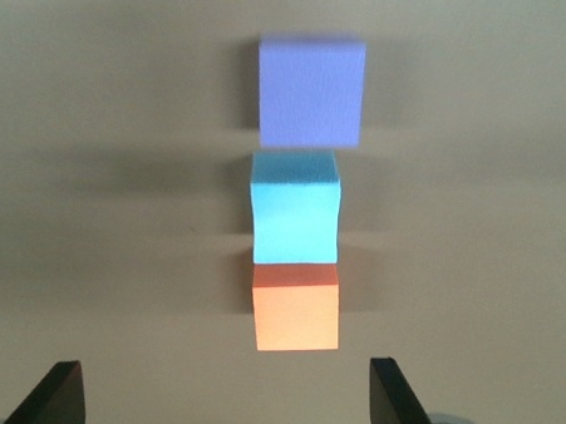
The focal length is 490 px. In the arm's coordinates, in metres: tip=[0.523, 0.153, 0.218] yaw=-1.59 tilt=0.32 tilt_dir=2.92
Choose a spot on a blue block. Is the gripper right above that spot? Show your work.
Blue block: pixel (296, 191)
Where the gripper would land: (260, 146)
Offset right in the picture ≈ 0.027 m
Offset up in the picture ≈ -0.010 m
Picture right, in the arm's axes = (cos(yaw), sin(yaw)) = (cos(-1.59), sin(-1.59)) = (-0.019, -1.000)
Picture up, in the arm's axes = (-sin(yaw), cos(yaw)) = (1.000, -0.019)
Move = offset right * picture right + offset up * picture up = 0.027 * (-0.019, -1.000) + (-0.010) * (1.000, -0.019) = (-0.011, -0.027) m
New position = tip + move = (0.523, 0.153) + (-0.011, -0.027) = (0.512, 0.126) m
Distance to move = sqrt((-0.011)^2 + (-0.027)^2) = 0.029 m
Lined up (within 0.02 m)? 0.029 >= 0.02, so no
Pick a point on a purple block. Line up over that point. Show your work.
Purple block: pixel (310, 75)
Where the gripper would land: (260, 146)
Offset right in the picture ≈ 0.034 m
Offset up in the picture ≈ 0.065 m
Picture right, in the arm's axes = (cos(yaw), sin(yaw)) = (cos(-1.59), sin(-1.59)) = (-0.019, -1.000)
Picture up, in the arm's axes = (-sin(yaw), cos(yaw)) = (1.000, -0.019)
Move = offset right * picture right + offset up * picture up = 0.034 * (-0.019, -1.000) + 0.065 * (1.000, -0.019) = (0.064, -0.035) m
New position = tip + move = (0.523, 0.153) + (0.064, -0.035) = (0.587, 0.118) m
Distance to move = sqrt(0.064^2 + (-0.035)^2) = 0.073 m
Already lined up (within 0.02 m)? 0.073 >= 0.02, so no
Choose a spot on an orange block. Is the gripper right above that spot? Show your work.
Orange block: pixel (296, 295)
Where the gripper would land: (260, 146)
Offset right in the picture ≈ 0.029 m
Offset up in the picture ≈ -0.095 m
Picture right, in the arm's axes = (cos(yaw), sin(yaw)) = (cos(-1.59), sin(-1.59)) = (-0.019, -1.000)
Picture up, in the arm's axes = (-sin(yaw), cos(yaw)) = (1.000, -0.019)
Move = offset right * picture right + offset up * picture up = 0.029 * (-0.019, -1.000) + (-0.095) * (1.000, -0.019) = (-0.096, -0.027) m
New position = tip + move = (0.523, 0.153) + (-0.096, -0.027) = (0.427, 0.126) m
Distance to move = sqrt((-0.096)^2 + (-0.027)^2) = 0.100 m
Lined up (within 0.02 m)? 0.100 >= 0.02, so no
